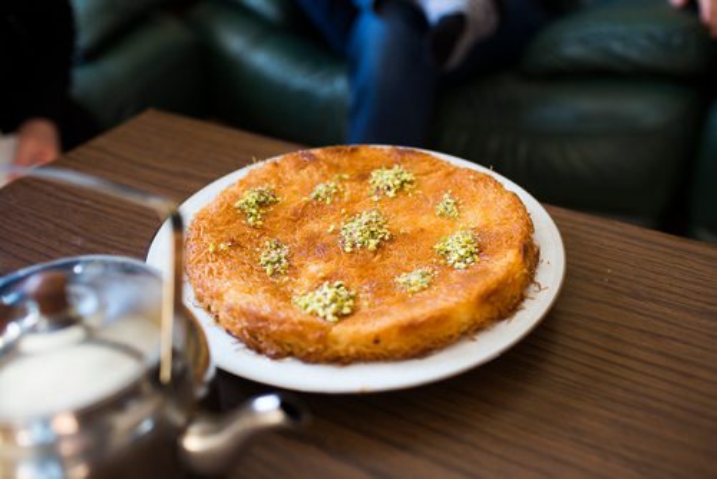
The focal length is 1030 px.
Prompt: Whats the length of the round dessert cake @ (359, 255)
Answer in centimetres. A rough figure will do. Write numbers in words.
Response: twenty-five centimetres

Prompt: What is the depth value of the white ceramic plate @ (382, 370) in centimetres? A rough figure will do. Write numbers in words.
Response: sixty-seven centimetres

